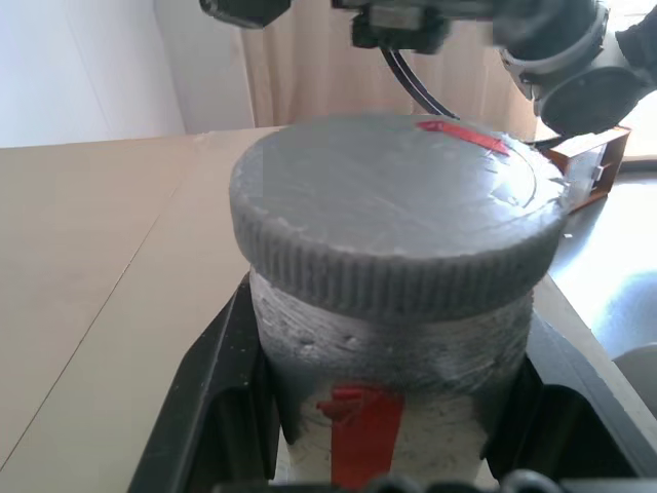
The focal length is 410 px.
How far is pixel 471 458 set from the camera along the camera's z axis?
69 millimetres

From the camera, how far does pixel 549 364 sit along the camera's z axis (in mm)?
63

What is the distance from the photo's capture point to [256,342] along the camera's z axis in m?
0.066

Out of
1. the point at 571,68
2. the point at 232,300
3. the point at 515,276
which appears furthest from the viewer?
the point at 571,68

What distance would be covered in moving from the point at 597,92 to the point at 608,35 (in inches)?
1.35

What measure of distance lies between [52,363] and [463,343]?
1.081 ft

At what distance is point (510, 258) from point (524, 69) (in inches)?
10.38

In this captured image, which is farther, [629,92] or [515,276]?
[629,92]

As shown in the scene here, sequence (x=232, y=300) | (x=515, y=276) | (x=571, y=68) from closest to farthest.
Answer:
(x=515, y=276) < (x=232, y=300) < (x=571, y=68)

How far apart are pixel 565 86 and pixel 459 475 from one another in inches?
10.95

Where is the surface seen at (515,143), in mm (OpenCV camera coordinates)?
(31, -17, 67)

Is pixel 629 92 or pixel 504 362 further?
pixel 629 92

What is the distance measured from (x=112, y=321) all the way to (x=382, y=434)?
31.8cm

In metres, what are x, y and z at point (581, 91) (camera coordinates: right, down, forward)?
(0.169, -0.104, 0.267)

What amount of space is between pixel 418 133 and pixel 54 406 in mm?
300

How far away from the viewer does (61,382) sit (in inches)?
10.88

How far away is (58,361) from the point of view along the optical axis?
0.292 meters

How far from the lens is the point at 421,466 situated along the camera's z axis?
0.221 ft

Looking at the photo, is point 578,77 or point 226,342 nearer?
point 226,342

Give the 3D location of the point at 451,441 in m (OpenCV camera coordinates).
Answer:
(0.020, 0.031, 0.064)

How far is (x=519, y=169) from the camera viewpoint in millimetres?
62

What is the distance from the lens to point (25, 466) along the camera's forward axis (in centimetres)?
22.9

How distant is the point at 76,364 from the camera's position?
0.289 m
